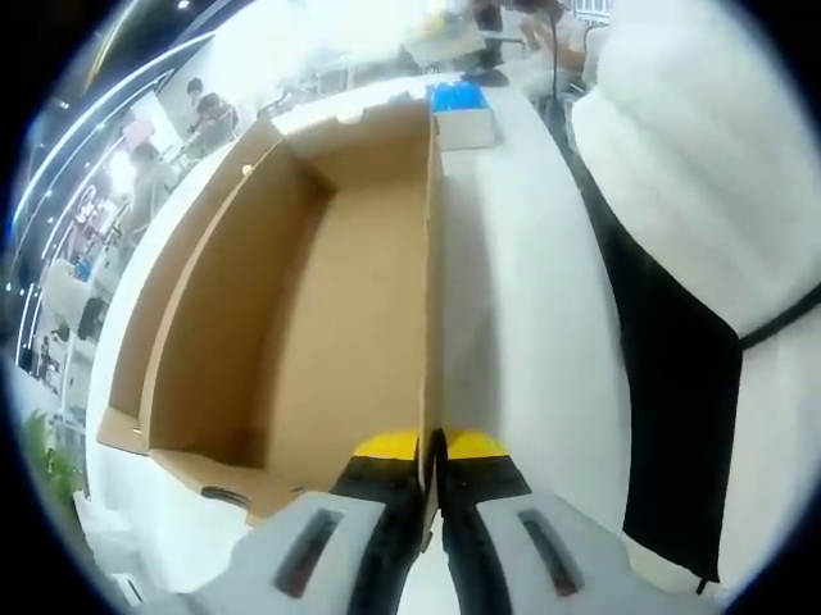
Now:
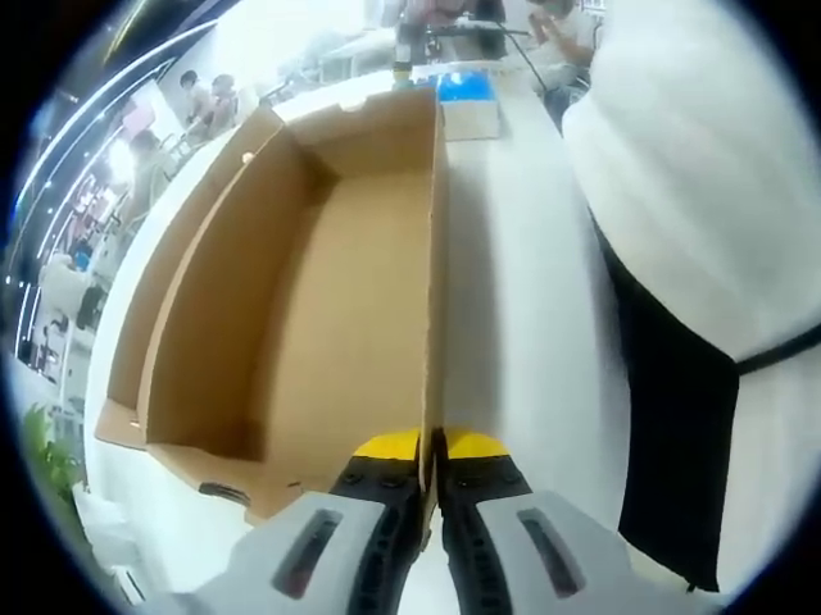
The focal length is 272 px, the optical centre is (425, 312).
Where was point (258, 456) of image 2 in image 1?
[260, 463]
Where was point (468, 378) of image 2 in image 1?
[468, 381]
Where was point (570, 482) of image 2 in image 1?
[572, 482]
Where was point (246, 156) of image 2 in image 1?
[246, 169]
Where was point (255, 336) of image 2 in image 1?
[257, 343]
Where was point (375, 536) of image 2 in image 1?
on the gripper
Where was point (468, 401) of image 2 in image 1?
[468, 404]
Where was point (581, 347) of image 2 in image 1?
[579, 348]
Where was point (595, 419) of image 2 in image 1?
[596, 419]
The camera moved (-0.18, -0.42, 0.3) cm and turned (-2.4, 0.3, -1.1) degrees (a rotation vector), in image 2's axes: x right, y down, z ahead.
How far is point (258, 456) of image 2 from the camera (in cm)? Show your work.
Same point in image 1: (260, 463)
Lens distortion: too large to triangulate
Estimated depth: about 14.5 cm
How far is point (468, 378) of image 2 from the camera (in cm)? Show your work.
Same point in image 1: (468, 381)
Lens distortion: small
Corrected for the turn = (468, 381) rotated by (2.4, -0.3, 1.1) degrees = (465, 370)
Disparity in y = 370 - 378 = -8 px, too small to triangulate
Estimated depth: about 16.1 cm
